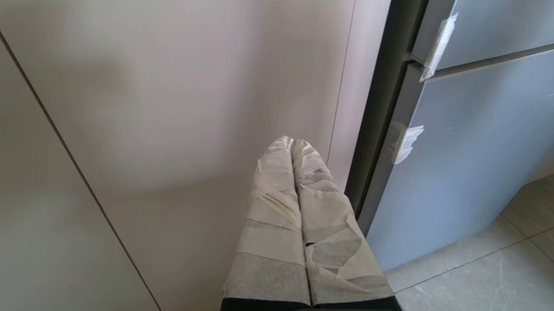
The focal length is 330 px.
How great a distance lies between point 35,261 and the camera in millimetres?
574

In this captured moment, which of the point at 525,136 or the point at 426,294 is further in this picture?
the point at 426,294

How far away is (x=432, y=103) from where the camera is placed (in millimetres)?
606

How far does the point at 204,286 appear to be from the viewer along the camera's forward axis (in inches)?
35.00

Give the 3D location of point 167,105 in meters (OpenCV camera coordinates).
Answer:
(-0.162, -0.073, 0.483)

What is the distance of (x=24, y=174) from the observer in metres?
0.456

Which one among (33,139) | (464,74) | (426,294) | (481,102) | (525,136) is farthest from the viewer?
(426,294)

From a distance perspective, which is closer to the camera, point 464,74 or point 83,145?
point 83,145

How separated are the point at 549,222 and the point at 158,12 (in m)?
1.608

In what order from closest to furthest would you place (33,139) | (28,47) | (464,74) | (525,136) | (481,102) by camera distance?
1. (28,47)
2. (33,139)
3. (464,74)
4. (481,102)
5. (525,136)

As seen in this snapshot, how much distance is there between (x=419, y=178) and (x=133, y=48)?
0.656 meters

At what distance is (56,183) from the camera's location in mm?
489

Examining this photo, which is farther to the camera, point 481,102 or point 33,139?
point 481,102

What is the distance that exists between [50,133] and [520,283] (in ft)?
4.705

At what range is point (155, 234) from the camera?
662 mm

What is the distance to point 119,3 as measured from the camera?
37.3 centimetres

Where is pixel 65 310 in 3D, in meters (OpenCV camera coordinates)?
(-0.476, 0.349, 0.706)

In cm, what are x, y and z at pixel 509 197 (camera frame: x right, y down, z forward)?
(77.7, 14.4, 113.3)

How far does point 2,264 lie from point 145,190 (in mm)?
278

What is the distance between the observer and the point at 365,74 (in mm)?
611

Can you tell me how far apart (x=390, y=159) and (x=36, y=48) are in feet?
2.031

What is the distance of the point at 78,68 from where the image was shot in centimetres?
39.8

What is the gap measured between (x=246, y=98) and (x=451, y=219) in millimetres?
837
